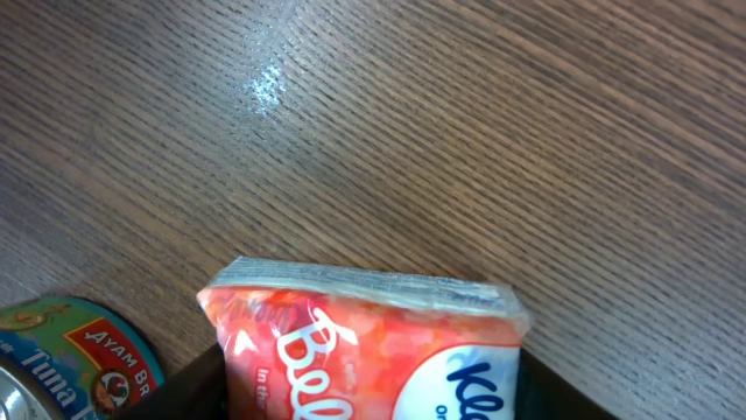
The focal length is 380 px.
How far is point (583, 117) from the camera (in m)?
0.093
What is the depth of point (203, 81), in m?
0.106
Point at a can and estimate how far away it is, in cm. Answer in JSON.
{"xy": [78, 365], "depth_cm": 9.7}
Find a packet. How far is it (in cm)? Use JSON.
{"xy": [353, 343], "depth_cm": 7.0}
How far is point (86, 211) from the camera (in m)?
0.117
